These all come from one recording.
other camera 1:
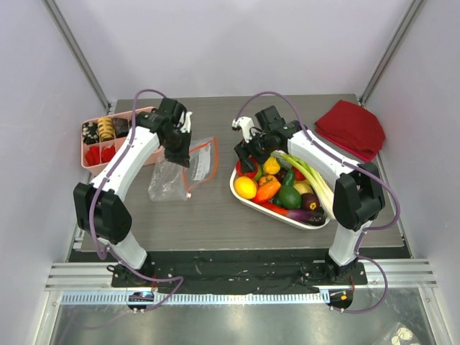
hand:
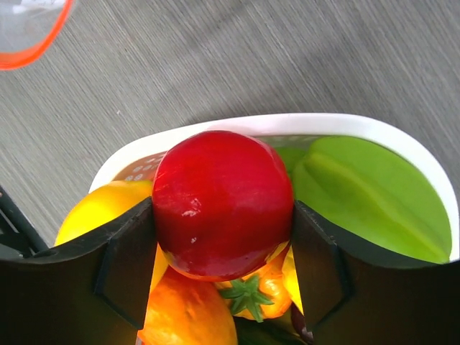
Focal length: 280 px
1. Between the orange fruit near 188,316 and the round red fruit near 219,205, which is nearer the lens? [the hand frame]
the round red fruit
